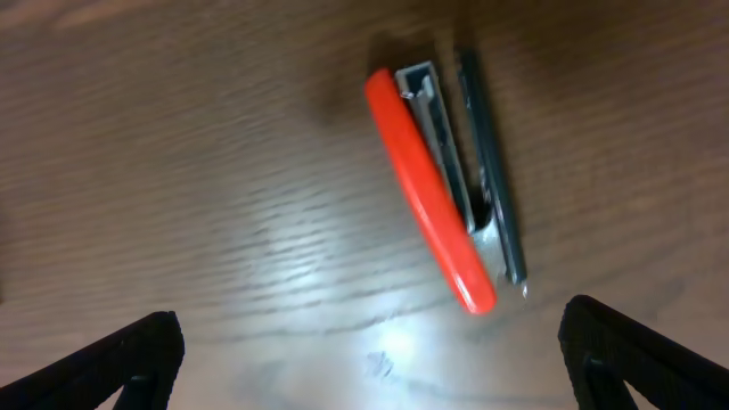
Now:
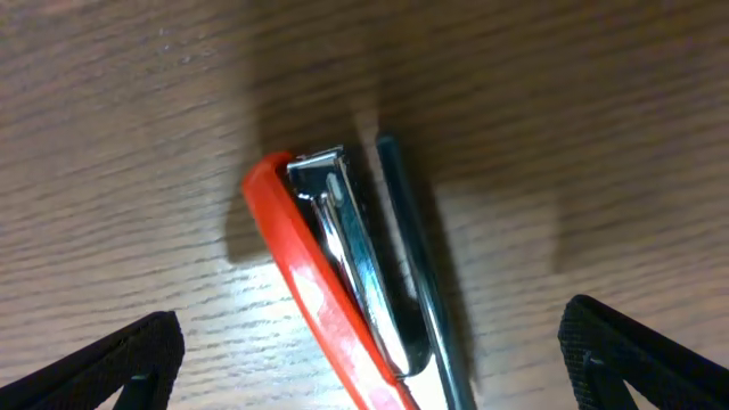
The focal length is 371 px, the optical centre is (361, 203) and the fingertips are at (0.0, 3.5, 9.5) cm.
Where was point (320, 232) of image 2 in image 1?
[417, 121]
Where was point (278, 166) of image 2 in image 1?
[389, 73]
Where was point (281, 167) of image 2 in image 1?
[393, 73]
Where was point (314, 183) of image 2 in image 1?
[414, 84]
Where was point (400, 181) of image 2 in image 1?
[474, 86]
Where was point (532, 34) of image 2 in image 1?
out of view
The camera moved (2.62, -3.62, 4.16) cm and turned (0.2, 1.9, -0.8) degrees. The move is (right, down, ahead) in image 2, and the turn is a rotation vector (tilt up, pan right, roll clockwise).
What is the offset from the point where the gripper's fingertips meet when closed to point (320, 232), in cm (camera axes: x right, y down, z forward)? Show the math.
In image 1: (417, 121)
Lens distortion: small
Without the rotation = (417, 121) rotated by (-0.2, -1.9, 0.8) degrees = (406, 123)
Disparity in y = 123 − 232 = -109 px
Pixels from centre = 123 − 203 = -80 px
Depth = (focal length × move down − pixels from centre × move ahead) / disparity = (371 × (-3.62) − (-80) × 4.16) / (-109) = (-1343.02 − (-332.8)) / (-109) = -1010.22 / (-109) = 9.3 cm
Right of the camera = (x − centre x) × depth / focal length = (320 − 361) × 9.3 / 371 = -1.0 cm
Down from the camera = (y − centre y) × depth / focal length = (232 − 203) × 9.3 / 371 = 0.7 cm
Offset = (right, down, depth) − fingertips = (-1.0, 0.7, 9.3) − (0.0, 3.5, 9.5) = (-1.0, -2.8, -0.2) cm
If I closed now, would that point be between the fingertips? no
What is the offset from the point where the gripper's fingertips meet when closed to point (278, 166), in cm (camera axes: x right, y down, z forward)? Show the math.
In image 1: (389, 73)
Lens distortion: small
Without the rotation = (389, 73) rotated by (-0.2, -1.9, 0.8) degrees = (378, 75)
Disparity in x = 378 − 278 = 100 px
Pixels from centre = 378 − 361 = 17 px
Depth = (focal length × move right − pixels from centre × move ahead) / disparity = (371 × 2.62 − 17 × 4.16) / 100 = (972.02 − 70.72) / 100 = 901.3 / 100 = 9.0 cm
Right of the camera = (x − centre x) × depth / focal length = (278 − 361) × 9.0 / 371 = -2.0 cm
Down from the camera = (y − centre y) × depth / focal length = (166 − 203) × 9.0 / 371 = -0.9 cm
Offset = (right, down, depth) − fingertips = (-2.0, -0.9, 9.0) − (0.0, 3.5, 9.5) = (-2.0, -4.4, -0.5) cm
If I closed now, would that point be between the fingertips? no
